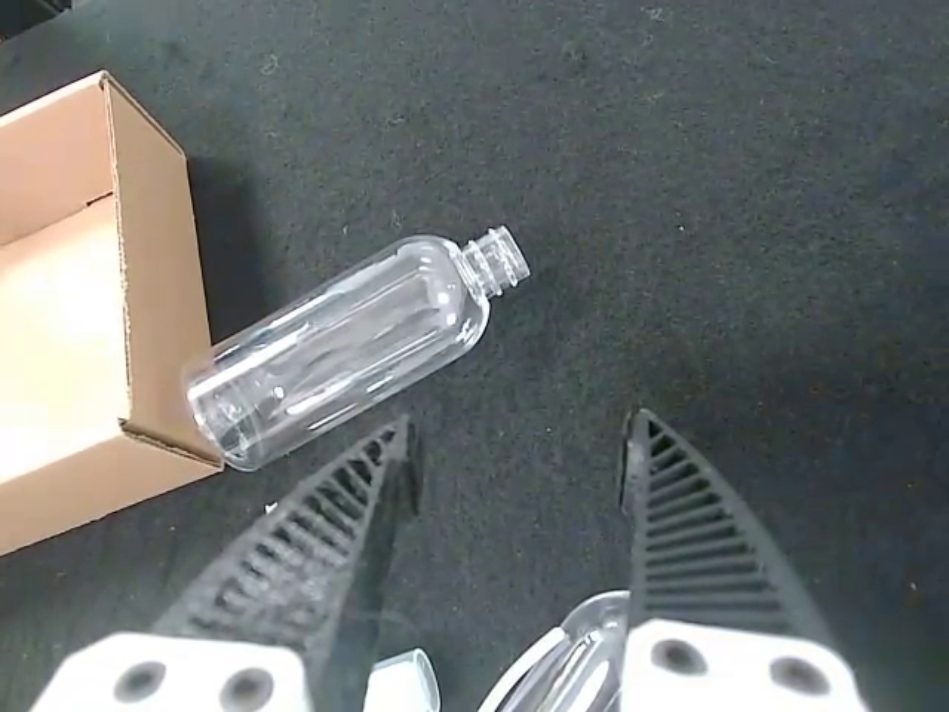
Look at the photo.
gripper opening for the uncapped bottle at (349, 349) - 4.1 centimetres
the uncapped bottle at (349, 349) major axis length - 10.9 centimetres
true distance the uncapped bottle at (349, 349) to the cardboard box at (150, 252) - 8.5 centimetres
